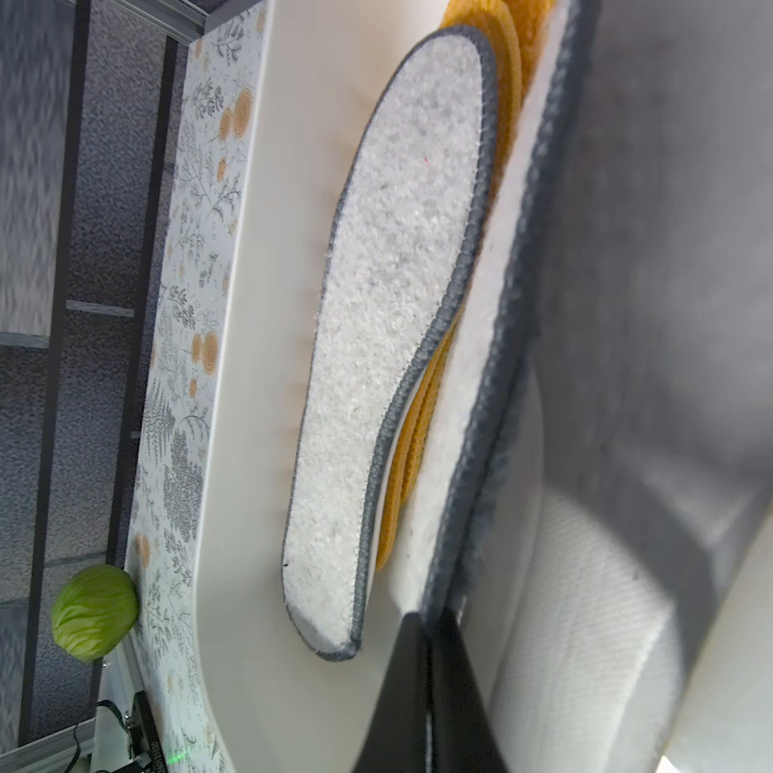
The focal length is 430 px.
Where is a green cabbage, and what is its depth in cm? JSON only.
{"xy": [94, 613], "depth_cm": 51.4}
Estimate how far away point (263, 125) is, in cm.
18.4
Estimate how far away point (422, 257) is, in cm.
15.8
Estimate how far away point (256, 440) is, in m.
0.220
